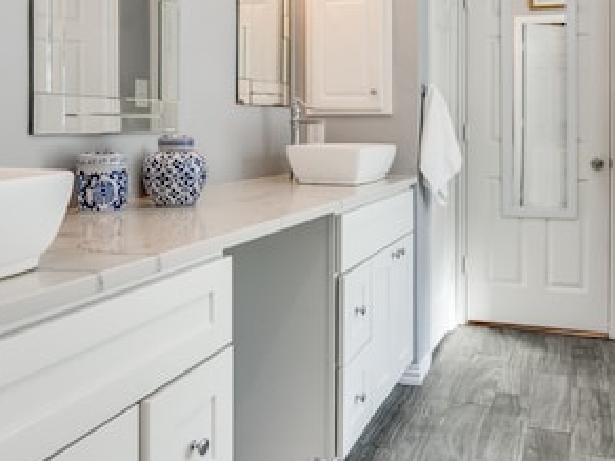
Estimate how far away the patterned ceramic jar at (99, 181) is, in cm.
153.1
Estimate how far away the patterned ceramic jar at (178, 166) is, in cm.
164.3
